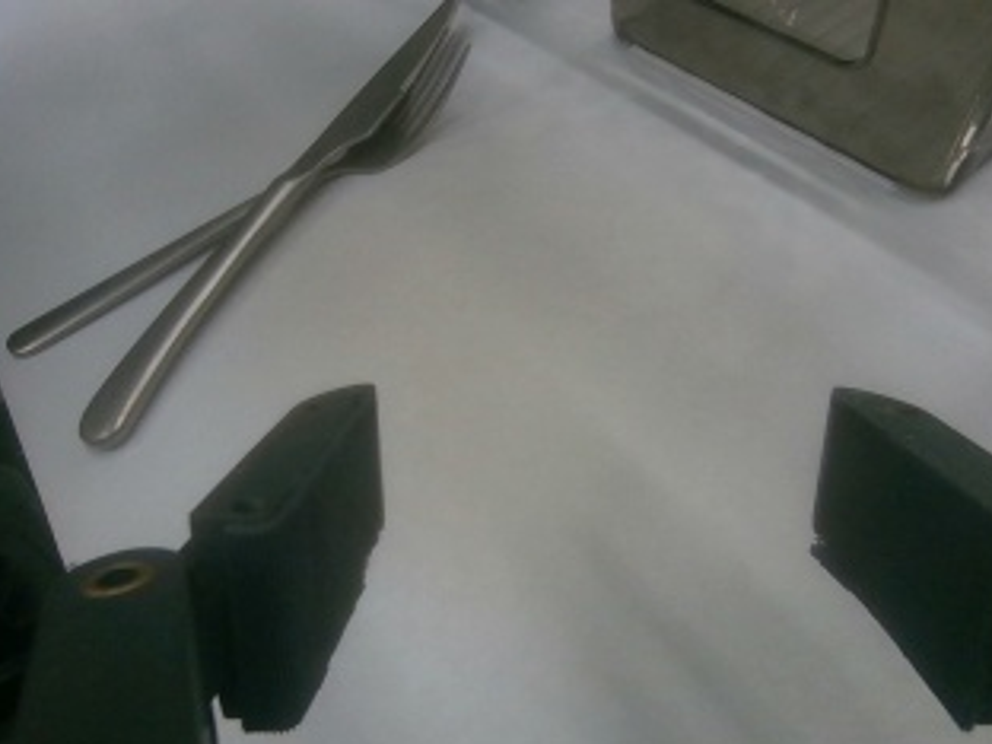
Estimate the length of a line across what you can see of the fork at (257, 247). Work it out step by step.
Real size ≈ 20.4 cm
Edge pixels: (79, 428), (462, 41)
Apparent size = sqrt((462 - 79)^2 + (428 - 41)^2) = 544 px
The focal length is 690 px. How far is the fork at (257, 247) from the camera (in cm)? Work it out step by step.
Distance from the camera = focal length * real size / apparent size = 690 * 20.4 / 544 = 25.9 cm
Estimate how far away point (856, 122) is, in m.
0.214
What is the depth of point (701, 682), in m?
0.150
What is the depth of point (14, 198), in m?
0.280
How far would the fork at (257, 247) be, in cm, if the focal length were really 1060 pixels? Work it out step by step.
Distance from the camera = focal length * real size / apparent size = 1060 * 20.4 / 544 = 39.8 cm
